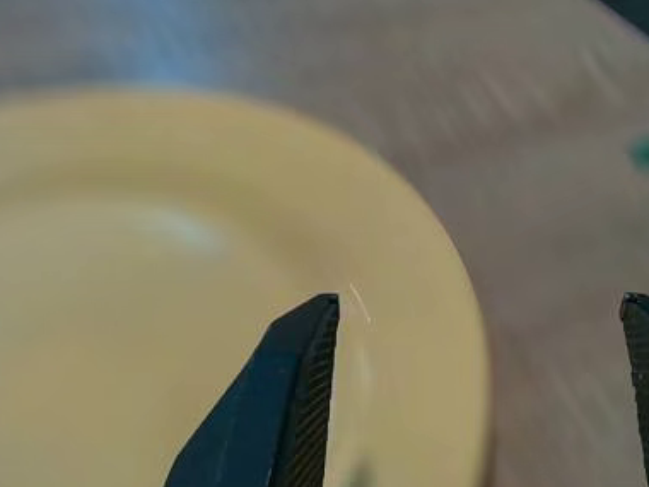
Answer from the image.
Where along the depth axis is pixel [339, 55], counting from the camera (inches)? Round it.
11 in.
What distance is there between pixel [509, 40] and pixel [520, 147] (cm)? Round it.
8 cm.
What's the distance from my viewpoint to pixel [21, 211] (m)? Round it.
0.21 m.
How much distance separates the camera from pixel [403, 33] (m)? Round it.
0.30 m.
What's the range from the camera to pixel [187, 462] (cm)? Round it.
8 cm.
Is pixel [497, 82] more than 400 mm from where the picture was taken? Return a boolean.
False
